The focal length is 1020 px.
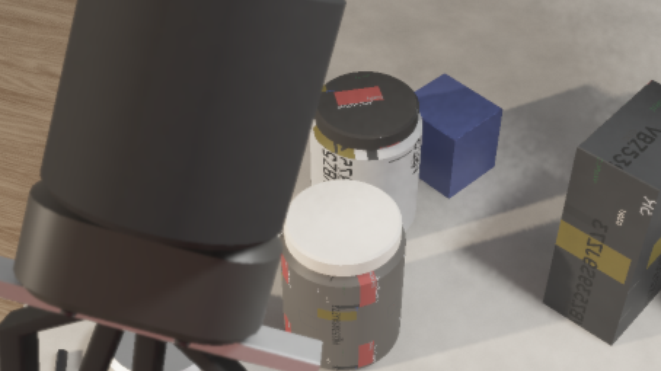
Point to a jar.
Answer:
(369, 136)

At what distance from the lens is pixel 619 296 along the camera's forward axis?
71.2cm

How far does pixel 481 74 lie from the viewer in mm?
981

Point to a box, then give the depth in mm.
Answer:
(631,208), 659 mm

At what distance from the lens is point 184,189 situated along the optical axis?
0.27 m

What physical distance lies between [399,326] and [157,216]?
49.3 centimetres

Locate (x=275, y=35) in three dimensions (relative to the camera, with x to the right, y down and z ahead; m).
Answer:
(-0.014, -0.039, 0.264)

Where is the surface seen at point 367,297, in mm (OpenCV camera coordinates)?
(25, 74, 675)

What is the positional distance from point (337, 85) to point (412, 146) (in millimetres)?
76

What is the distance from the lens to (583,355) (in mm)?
742

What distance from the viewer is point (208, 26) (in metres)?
0.26

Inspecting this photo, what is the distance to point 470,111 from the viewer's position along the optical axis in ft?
2.75

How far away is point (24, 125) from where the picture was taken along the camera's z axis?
2.19m

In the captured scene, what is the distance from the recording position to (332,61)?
997 mm
